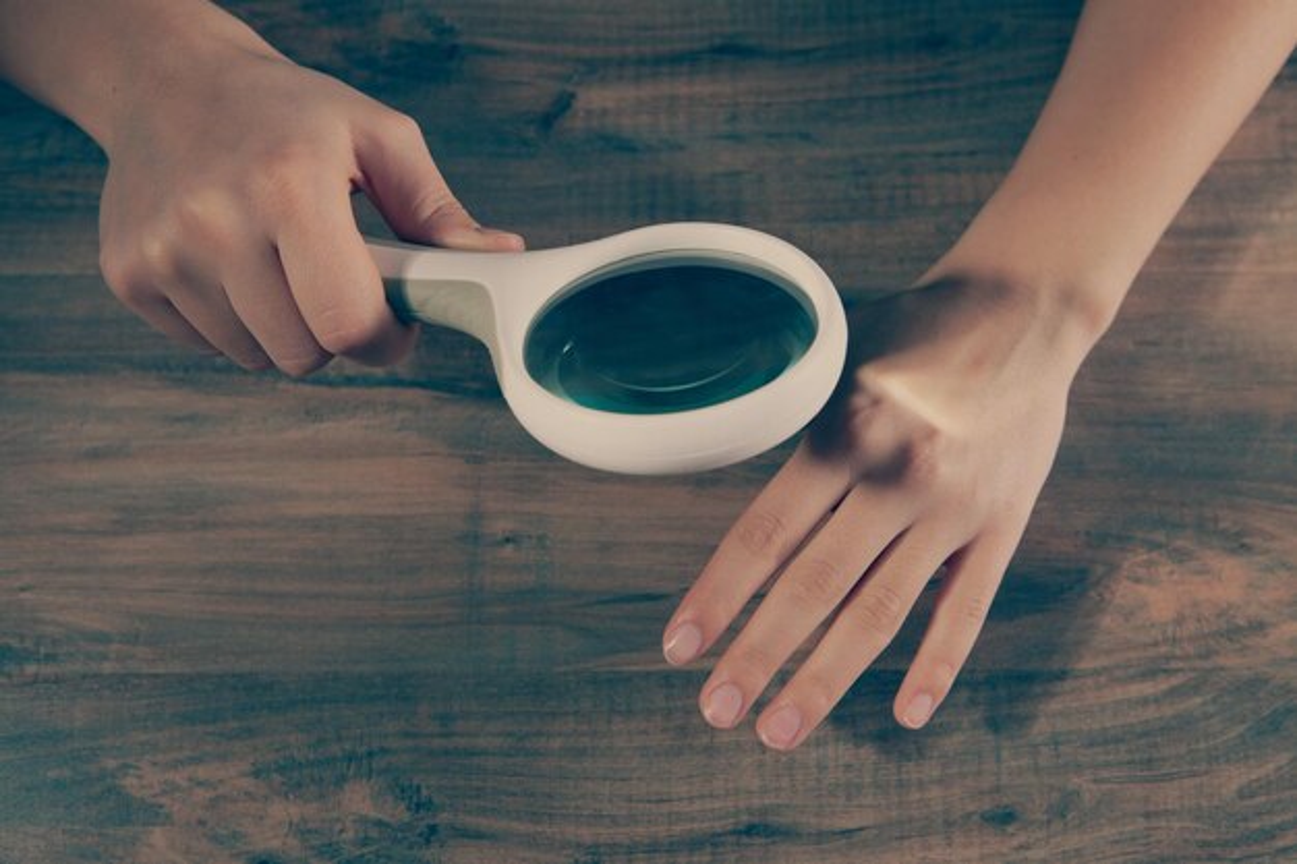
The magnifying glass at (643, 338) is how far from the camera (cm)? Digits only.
58.2

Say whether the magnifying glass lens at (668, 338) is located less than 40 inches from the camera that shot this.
yes

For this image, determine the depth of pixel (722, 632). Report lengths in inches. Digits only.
24.5

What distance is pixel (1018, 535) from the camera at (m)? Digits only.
0.629

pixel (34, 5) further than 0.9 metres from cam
no

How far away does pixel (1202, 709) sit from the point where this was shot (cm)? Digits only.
60.9

